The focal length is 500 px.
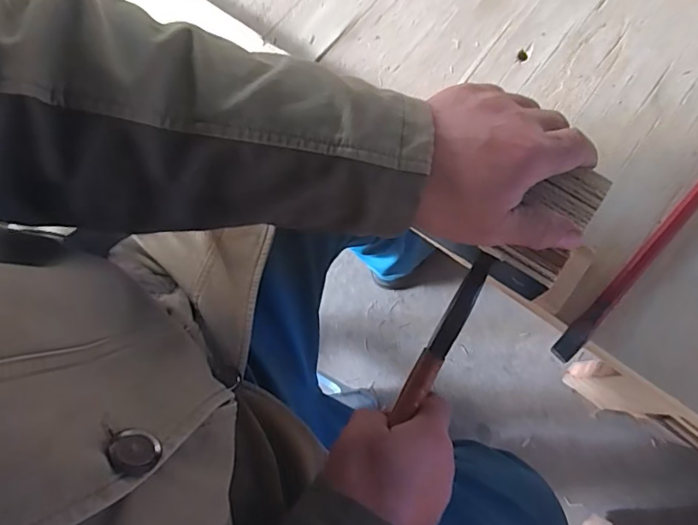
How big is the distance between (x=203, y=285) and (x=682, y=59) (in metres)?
0.464

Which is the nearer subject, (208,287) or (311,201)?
(311,201)

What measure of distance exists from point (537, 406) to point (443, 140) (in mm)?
807

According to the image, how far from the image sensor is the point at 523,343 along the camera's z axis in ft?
3.220

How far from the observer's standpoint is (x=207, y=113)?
0.274m

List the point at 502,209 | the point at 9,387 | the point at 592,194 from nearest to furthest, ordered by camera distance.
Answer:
the point at 9,387, the point at 502,209, the point at 592,194

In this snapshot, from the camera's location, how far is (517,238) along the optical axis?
1.005 ft

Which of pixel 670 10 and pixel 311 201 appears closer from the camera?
pixel 311 201

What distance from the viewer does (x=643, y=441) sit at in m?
0.904

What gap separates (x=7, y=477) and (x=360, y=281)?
889mm

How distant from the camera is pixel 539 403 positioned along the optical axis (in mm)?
953

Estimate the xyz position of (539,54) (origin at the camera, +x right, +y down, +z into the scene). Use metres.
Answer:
(0.176, -0.191, 0.446)

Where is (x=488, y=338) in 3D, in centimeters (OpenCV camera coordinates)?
(28.4, 15.4, 99.9)

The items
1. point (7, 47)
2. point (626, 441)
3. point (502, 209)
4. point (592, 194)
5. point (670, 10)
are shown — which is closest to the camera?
point (7, 47)

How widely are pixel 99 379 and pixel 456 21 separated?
0.415 meters

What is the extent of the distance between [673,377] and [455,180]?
0.240 meters

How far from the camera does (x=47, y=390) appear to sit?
200 mm

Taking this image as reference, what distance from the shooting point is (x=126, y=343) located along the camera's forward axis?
10.32 inches

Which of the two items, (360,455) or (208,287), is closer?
(360,455)

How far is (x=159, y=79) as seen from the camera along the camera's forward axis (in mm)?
271

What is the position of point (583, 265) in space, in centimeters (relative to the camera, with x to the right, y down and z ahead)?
(18.4, 0.3, 37.6)

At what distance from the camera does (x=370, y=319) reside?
3.368 ft

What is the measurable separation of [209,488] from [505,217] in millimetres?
214
